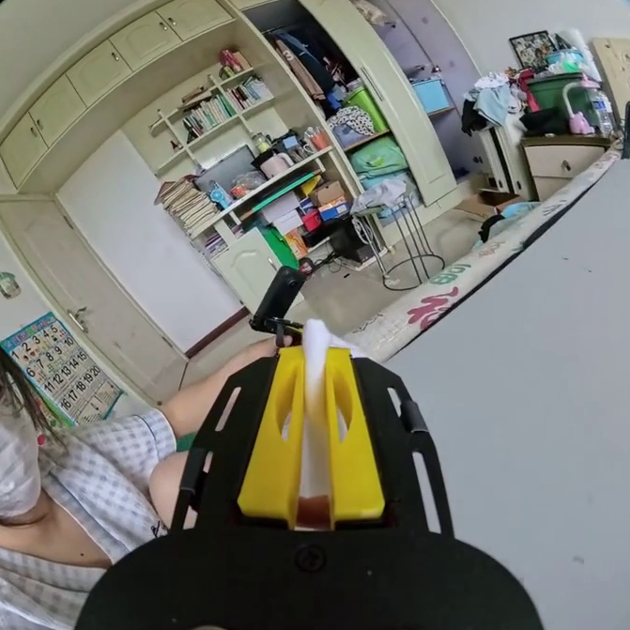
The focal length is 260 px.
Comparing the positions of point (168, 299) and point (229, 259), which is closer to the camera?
point (229, 259)

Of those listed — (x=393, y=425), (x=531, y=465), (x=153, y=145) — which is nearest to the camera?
(x=393, y=425)

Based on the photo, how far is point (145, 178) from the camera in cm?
204.4

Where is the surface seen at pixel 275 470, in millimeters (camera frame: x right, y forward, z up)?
(-11, 62, -41)

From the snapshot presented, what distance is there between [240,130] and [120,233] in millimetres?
1476

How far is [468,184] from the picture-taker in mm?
2113

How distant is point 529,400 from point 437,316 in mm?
210

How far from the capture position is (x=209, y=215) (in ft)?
5.94

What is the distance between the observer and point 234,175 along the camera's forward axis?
6.665 ft

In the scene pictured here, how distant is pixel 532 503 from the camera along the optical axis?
0.424ft

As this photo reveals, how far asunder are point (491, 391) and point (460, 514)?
131mm

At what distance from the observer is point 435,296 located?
1.478ft

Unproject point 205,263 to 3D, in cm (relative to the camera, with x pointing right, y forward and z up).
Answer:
(-106.9, 246.3, 52.8)

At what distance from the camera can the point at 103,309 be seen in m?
1.87

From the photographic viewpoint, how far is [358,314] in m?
1.58

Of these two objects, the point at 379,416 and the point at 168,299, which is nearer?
the point at 379,416

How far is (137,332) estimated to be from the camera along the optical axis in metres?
2.16

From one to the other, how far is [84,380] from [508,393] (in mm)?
2115

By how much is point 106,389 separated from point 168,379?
2.382 feet

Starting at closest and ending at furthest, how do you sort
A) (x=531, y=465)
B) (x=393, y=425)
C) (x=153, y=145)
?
(x=393, y=425) < (x=531, y=465) < (x=153, y=145)

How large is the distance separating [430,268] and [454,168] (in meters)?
1.69

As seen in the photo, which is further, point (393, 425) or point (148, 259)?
point (148, 259)

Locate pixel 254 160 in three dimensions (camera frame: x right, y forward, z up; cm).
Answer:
(-47.1, 192.8, 125.3)
